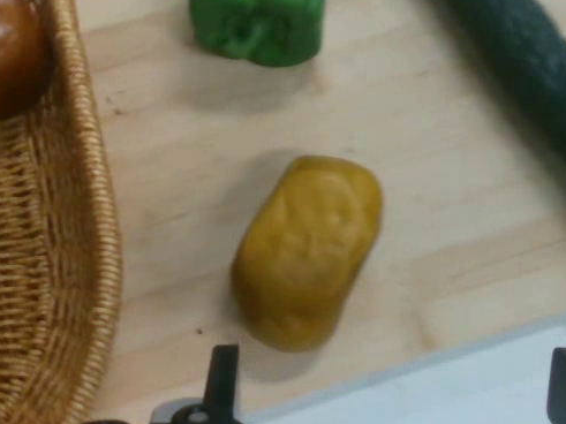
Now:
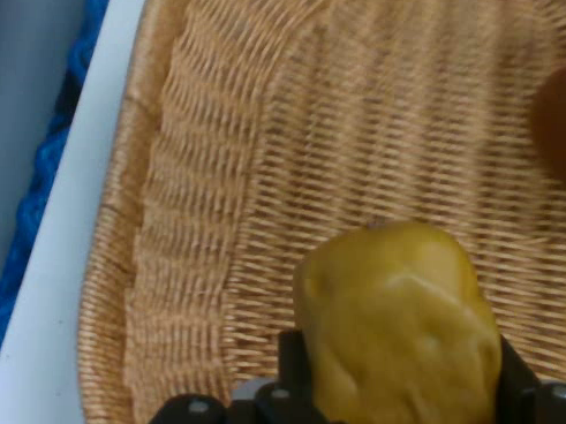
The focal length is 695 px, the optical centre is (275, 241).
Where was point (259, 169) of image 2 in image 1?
out of view
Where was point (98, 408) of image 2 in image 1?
out of view
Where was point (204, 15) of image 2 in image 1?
out of view
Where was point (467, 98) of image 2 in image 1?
out of view
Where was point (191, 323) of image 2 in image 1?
out of view
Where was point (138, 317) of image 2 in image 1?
out of view
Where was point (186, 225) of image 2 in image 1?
out of view
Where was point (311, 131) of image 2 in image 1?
out of view
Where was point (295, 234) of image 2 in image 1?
out of view
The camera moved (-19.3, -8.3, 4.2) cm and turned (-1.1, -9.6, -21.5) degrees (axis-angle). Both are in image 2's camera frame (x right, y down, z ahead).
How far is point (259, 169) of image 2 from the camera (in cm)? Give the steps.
Match in image 1: out of view, so can't triangulate
Depth by eye ≈ 34.7 cm
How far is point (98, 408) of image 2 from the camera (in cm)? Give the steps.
Match in image 1: out of view, so can't triangulate
Depth by eye ≈ 29.5 cm
